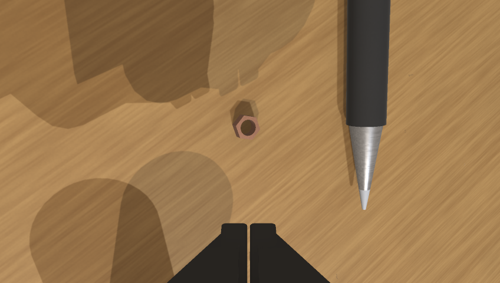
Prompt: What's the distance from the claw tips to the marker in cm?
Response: 8.6 centimetres.

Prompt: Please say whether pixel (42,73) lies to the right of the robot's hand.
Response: Nope.

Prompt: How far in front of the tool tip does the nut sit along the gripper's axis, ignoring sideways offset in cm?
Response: 5.2 centimetres.

